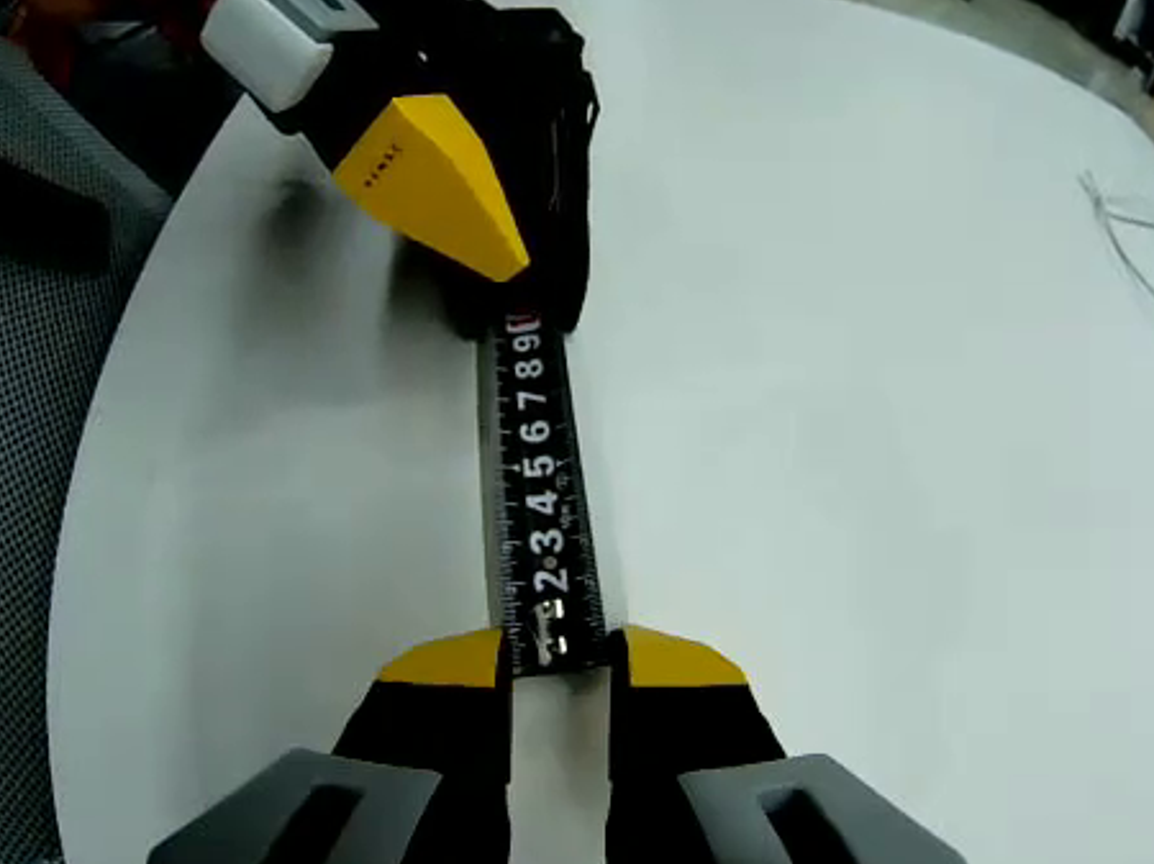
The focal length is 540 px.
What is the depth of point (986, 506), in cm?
13.8
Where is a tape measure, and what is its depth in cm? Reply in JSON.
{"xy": [552, 624], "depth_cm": 10.8}
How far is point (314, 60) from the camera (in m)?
0.097
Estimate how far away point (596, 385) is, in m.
0.163
